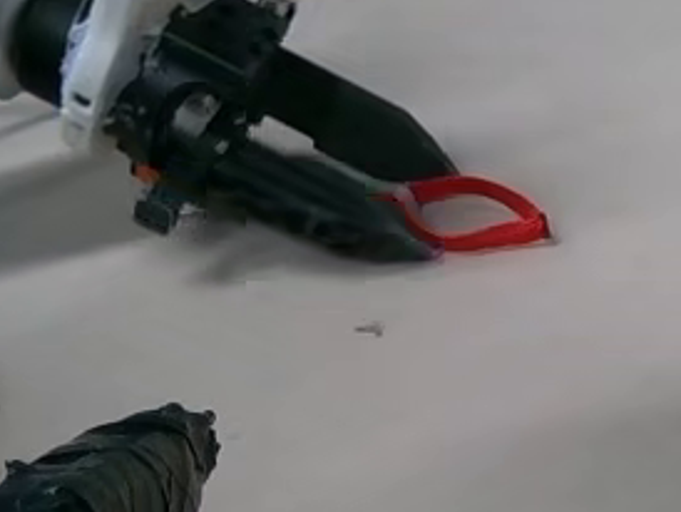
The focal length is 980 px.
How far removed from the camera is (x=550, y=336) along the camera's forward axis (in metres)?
0.291

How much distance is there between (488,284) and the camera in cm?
31.0

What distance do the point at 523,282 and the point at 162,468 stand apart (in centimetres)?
23.0

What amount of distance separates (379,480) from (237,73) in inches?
4.98

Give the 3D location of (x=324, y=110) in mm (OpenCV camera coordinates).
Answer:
(-5, -46, 326)

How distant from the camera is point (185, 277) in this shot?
12.93 inches

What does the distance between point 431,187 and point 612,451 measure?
0.382 feet

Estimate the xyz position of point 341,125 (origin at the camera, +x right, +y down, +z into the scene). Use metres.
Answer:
(0.001, -0.042, 0.328)

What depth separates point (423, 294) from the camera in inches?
12.18

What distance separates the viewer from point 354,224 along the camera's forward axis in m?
0.306

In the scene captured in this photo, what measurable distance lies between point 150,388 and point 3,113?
0.585 feet

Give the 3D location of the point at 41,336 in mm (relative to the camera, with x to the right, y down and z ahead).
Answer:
(-93, 26, 315)

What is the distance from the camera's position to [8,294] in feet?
1.091

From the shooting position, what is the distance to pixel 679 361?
0.280 m

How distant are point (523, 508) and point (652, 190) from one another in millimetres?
143

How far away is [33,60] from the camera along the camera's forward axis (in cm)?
30.7

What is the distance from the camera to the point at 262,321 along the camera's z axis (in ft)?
1.011

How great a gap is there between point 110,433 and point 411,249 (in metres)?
0.227
